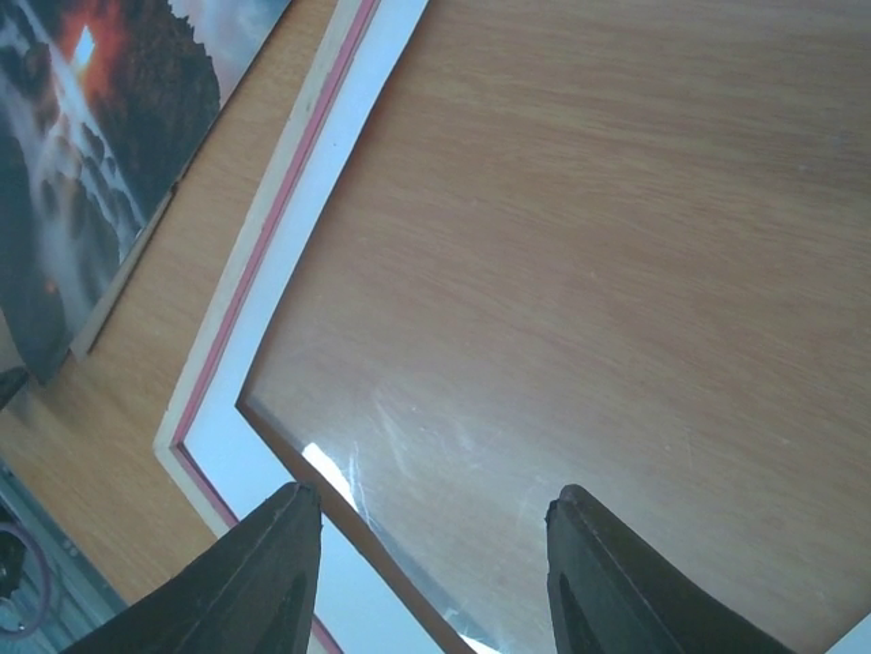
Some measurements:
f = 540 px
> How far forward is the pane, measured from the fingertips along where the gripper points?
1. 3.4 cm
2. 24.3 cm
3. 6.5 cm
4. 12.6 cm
4
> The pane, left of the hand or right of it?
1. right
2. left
1
